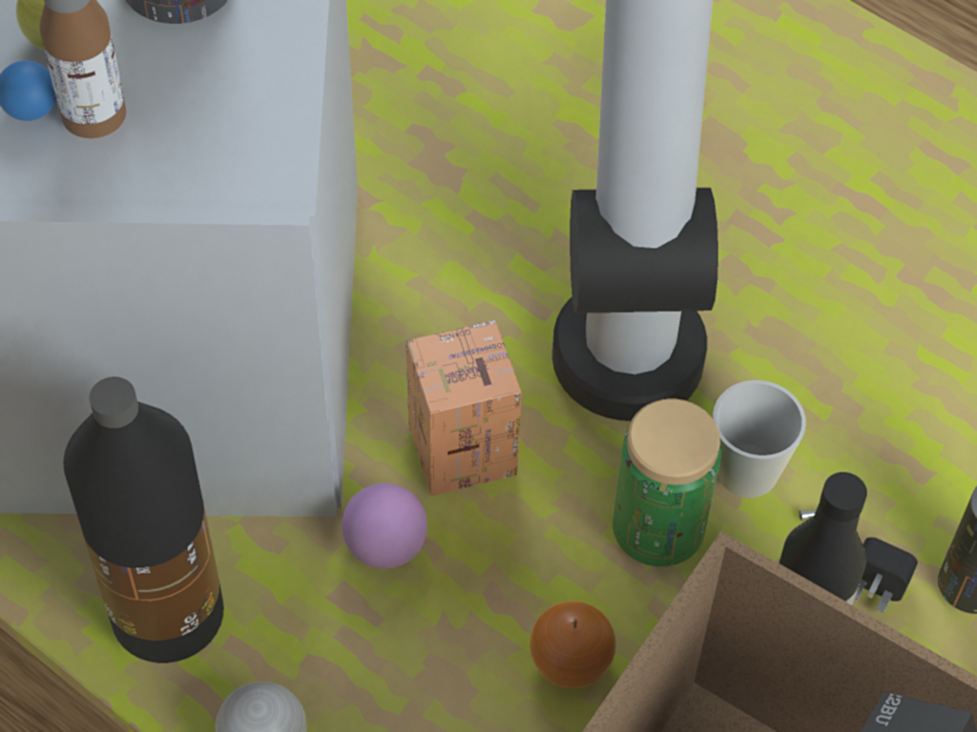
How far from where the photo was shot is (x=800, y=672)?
4.766ft

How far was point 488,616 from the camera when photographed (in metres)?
1.596

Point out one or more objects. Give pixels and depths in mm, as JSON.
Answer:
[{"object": "plug", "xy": [885, 572], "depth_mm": 1579}, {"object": "bottle", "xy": [144, 524], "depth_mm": 1392}]

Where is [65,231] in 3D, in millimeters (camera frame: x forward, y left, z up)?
(1330, 274, 88)

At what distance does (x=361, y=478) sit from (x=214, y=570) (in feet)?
0.585

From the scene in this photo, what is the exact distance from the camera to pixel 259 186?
4.400ft

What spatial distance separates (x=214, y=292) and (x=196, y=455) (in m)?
0.217

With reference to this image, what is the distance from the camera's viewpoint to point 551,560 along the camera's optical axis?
1.624 metres

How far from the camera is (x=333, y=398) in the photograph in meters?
1.532

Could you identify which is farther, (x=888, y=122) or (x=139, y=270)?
(x=888, y=122)

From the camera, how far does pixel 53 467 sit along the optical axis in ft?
5.185

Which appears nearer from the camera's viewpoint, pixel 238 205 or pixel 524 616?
pixel 238 205

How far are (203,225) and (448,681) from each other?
17.25 inches

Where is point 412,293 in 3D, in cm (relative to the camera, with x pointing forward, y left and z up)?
(176.6, 6.5, 6.3)

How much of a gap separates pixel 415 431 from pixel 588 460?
144 mm

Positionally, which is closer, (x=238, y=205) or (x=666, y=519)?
(x=238, y=205)

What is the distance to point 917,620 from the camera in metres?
1.600

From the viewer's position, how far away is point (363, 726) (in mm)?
1544
